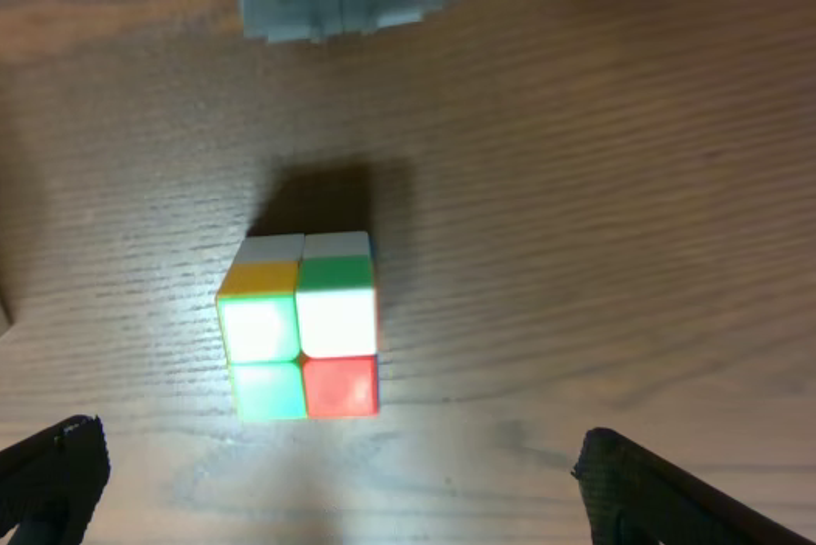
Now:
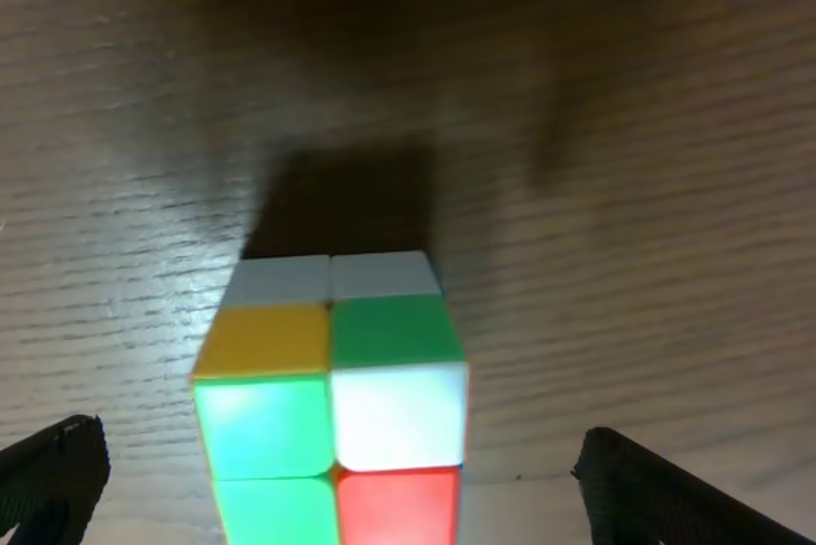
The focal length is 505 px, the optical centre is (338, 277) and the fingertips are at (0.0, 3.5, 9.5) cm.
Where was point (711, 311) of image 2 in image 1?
[568, 274]
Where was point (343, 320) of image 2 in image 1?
[307, 268]
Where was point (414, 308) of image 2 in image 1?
[351, 262]
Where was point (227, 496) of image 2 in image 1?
[240, 375]
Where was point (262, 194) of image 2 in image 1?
[260, 194]
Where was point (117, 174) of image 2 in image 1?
[167, 181]
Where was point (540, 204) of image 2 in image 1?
[443, 200]
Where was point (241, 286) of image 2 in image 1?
[245, 252]
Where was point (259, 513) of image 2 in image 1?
[257, 387]
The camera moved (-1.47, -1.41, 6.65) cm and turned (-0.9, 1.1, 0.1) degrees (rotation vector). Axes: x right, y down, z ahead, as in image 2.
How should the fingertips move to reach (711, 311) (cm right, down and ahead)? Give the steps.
In image 1: (568, 274)
Lens distortion: small
Corrected for the turn = (568, 274) rotated by (0.9, -1.1, -0.1) degrees = (556, 266)
Shift in x = 556 - 711 = -155 px
Pixels from centre = 556 - 338 = 218 px
Depth = (focal length · move right - pixels from centre · move ahead) / shift = (505 · (-1.47) - 218 · 6.65) / (-155) = (-742.35 - 1449.7) / (-155) = -2192.05 / (-155) = 14.1 cm
Right of the camera = (x - centre x) · depth / focal length = (711 - 338) · 14.1 / 505 = 10.4 cm
Down from the camera = (y - centre y) · depth / focal length = (311 - 277) · 14.1 / 505 = 0.9 cm
Offset = (right, down, depth) - fingertips = (10.4, 0.9, 14.1) - (0.0, 3.5, 9.5) = (10.4, -2.6, 4.6) cm
Between the fingers? no
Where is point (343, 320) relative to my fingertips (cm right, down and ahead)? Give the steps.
In image 1: (307, 268)
Lens distortion: small
Corrected for the turn = (307, 268) rotated by (0.9, -1.1, -0.1) degrees = (297, 260)
Shift in y = 260 - 320 = -60 px
Pixels from centre = 260 - 277 = -17 px
Depth = (focal length · move down - pixels from centre · move ahead) / shift = (505 · (-1.41) - (-17) · 6.65) / (-60) = (-712.05 - (-113.05)) / (-60) = -599 / (-60) = 10.0 cm
Right of the camera = (x - centre x) · depth / focal length = (343 - 338) · 10.0 / 505 = 0.1 cm
Down from the camera = (y - centre y) · depth / focal length = (320 - 277) · 10.0 / 505 = 0.9 cm
Offset = (right, down, depth) - fingertips = (0.1, 0.9, 10.0) - (0.0, 3.5, 9.5) = (0.1, -2.6, 0.5) cm
Between the fingers? no
